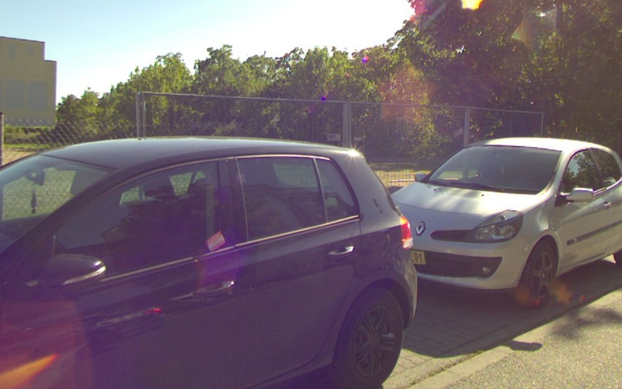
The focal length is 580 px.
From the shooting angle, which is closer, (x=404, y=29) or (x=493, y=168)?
(x=493, y=168)

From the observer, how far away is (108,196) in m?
3.88

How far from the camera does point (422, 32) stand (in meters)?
14.1

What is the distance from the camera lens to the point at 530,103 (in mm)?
14196

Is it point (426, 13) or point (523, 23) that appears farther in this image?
point (426, 13)

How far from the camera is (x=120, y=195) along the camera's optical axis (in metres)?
3.88

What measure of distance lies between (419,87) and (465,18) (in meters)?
3.70

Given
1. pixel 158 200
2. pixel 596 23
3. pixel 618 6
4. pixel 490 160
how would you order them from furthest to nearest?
pixel 596 23 → pixel 618 6 → pixel 490 160 → pixel 158 200

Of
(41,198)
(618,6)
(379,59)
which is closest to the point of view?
(41,198)

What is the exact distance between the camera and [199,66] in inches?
2527

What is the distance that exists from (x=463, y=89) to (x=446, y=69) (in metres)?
0.69

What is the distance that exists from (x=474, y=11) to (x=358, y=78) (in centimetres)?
3069

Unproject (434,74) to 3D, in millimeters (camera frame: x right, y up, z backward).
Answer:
(3187, 2990, -14957)

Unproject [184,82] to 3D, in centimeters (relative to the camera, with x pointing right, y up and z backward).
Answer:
(-1393, 1187, -6225)

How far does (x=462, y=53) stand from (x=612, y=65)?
4416mm

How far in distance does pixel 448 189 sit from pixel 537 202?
2.70 feet

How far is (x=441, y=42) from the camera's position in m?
15.3

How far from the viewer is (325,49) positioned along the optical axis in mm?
46169

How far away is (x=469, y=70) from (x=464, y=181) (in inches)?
341

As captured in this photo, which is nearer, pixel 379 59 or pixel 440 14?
pixel 440 14

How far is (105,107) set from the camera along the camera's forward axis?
247 ft

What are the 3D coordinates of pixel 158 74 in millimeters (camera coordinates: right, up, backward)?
(-17943, 13543, -66171)

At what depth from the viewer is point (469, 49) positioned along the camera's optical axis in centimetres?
1404
